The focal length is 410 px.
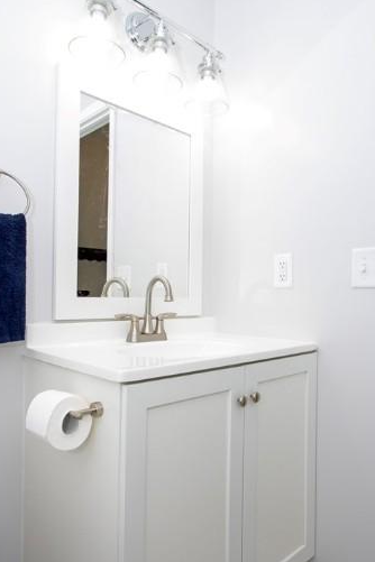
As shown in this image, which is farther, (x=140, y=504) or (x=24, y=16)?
(x=24, y=16)

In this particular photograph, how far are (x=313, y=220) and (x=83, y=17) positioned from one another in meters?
1.00

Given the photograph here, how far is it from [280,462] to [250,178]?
3.40ft

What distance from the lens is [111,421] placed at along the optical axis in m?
0.86

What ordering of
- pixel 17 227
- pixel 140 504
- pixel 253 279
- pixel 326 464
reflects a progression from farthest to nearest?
pixel 253 279
pixel 326 464
pixel 17 227
pixel 140 504

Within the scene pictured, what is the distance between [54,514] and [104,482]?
289 mm

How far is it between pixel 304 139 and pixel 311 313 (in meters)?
0.62

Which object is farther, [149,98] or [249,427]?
[149,98]

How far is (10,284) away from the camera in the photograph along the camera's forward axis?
3.61 ft

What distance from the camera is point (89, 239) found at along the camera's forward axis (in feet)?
4.47

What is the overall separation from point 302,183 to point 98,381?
3.31 ft

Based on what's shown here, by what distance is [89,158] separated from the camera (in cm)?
136

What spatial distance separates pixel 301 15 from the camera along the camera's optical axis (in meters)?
1.51

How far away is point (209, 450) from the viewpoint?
1027mm

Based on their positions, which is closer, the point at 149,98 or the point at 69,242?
the point at 69,242

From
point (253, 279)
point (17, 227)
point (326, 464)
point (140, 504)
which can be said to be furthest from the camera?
point (253, 279)

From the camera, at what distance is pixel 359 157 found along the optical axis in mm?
1332

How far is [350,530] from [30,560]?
3.20 feet

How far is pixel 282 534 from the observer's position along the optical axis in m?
1.26

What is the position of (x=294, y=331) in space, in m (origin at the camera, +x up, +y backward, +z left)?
(-0.18, -1.49, -0.39)

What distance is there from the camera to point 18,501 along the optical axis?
3.93ft

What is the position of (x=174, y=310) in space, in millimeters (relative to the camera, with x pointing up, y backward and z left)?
(-117, -1646, 52)

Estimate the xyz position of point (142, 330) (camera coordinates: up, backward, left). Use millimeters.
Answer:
(-174, -1452, 160)
